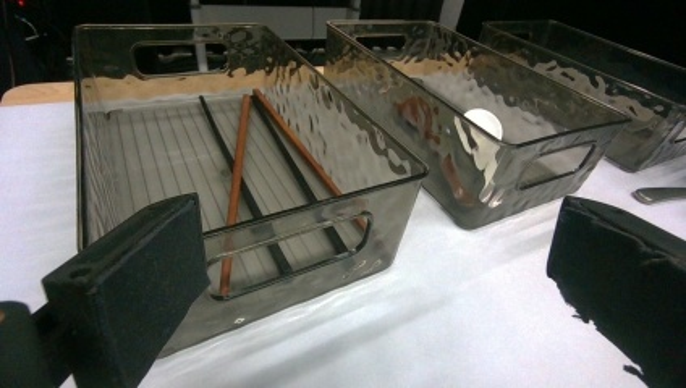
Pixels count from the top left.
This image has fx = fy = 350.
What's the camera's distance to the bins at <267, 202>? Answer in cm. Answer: 25.8 centimetres
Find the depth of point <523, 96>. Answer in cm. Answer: 35.7 centimetres
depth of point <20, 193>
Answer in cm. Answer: 23.8 centimetres
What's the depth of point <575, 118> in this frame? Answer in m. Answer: 0.319 metres
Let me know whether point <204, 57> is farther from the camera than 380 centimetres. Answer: no
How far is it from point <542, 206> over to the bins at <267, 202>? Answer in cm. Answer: 23.3 centimetres
